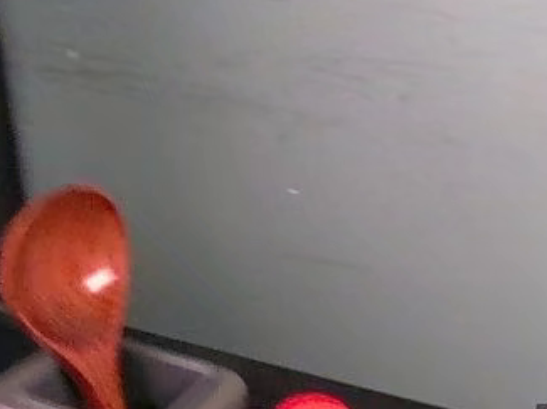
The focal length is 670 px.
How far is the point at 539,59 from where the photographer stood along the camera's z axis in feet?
2.19

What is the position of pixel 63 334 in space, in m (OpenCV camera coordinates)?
(-0.084, 0.052, 0.280)

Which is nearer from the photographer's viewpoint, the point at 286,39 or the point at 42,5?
the point at 286,39

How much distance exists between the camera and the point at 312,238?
85.4cm

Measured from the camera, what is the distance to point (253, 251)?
0.90m

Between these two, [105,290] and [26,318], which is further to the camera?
[105,290]

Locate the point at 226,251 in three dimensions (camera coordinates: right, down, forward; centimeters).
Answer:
(-6.1, 6.3, 91.6)

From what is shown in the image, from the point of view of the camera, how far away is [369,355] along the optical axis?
879 mm

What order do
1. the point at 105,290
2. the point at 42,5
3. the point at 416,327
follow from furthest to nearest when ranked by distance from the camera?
the point at 42,5 → the point at 416,327 → the point at 105,290

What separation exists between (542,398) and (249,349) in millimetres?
401

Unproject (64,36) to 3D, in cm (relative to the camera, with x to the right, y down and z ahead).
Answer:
(-27.3, -22.3, 90.6)

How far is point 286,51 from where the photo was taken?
2.569 ft

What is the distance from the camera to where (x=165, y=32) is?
2.759ft

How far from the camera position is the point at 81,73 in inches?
36.03

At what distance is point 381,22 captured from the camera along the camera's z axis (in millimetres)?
726

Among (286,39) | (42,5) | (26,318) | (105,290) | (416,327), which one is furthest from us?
(42,5)

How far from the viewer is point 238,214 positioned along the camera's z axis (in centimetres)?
88.8

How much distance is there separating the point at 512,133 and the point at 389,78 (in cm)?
15.1

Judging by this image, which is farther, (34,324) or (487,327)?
(487,327)

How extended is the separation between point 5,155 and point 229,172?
0.33 m

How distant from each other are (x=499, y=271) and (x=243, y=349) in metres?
0.39

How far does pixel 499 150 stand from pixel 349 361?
35.7 centimetres

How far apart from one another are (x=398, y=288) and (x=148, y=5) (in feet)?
1.54
